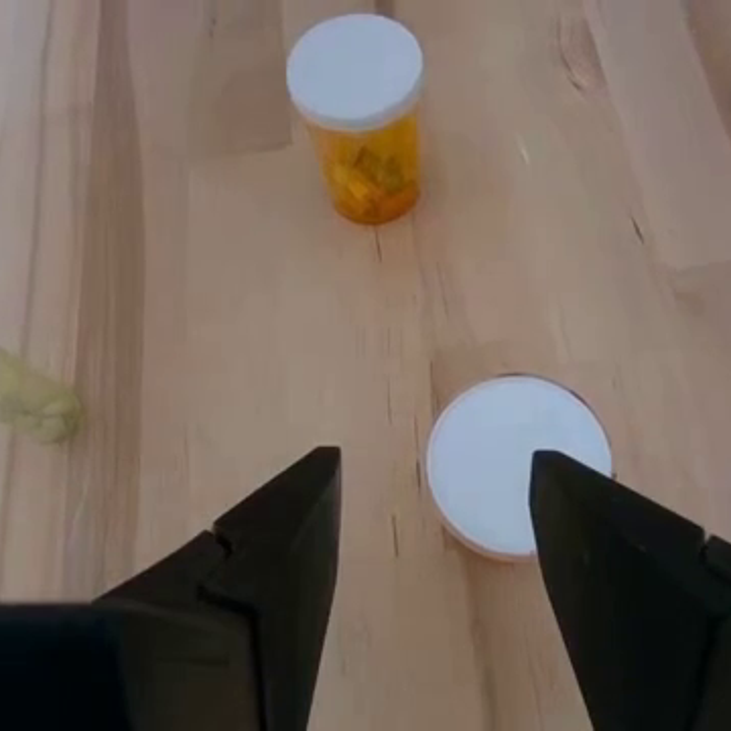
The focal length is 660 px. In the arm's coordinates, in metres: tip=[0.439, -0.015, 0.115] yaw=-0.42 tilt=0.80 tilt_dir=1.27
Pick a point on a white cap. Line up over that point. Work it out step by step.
White cap: pixel (354, 72)
Spot straight below the gripper: (458, 551)
Error right in the picture: about -0.025 m
Error up in the picture: about 0.150 m
Picture right, in the arm's axes = (cos(yaw), sin(yaw)) = (cos(-0.42), sin(-0.42)) = (0.913, -0.408)
Picture up, in the arm's axes = (-sin(yaw), cos(yaw)) = (0.408, 0.913)
Move = error right * picture right + error up * picture up = -0.025 * (0.913, -0.408) + 0.150 * (0.408, 0.913) = (0.038, 0.147) m
New position = tip + move = (0.439, -0.015) + (0.038, 0.147) = (0.477, 0.132) m
Distance to move = sqrt(0.038^2 + 0.147^2) = 0.152 m
Lined up to begin with (within 0.02 m)? 0.152 >= 0.02, so no
